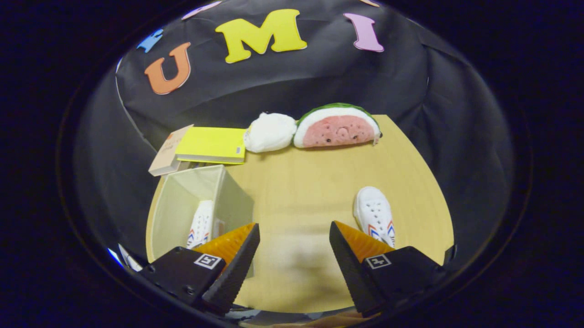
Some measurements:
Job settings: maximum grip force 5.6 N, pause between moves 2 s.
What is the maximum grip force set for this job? The maximum grip force is set to 5.6 N.
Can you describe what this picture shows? A two-jawed gripper is over a light wooden table with a pair of white shoes, one of them in a pale box, plus a yellow book, a white plush and a watermelon-slice plush, with colourful letters on a black backdrop behind.
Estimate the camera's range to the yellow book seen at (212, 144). 46 centimeters
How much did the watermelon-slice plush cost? I can't tell what it cost from the photo.
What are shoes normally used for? Shoes are worn on the feet to protect them while walking.
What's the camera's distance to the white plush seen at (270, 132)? 43 centimeters
